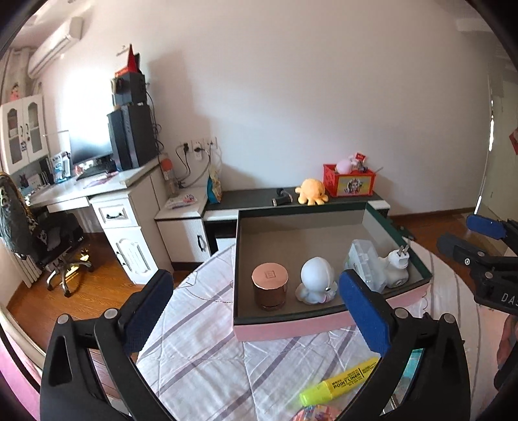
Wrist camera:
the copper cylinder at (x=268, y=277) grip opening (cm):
4.0
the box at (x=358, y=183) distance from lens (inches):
46.4
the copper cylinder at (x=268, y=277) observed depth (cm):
23.8
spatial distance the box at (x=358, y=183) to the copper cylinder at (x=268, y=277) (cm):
118.6
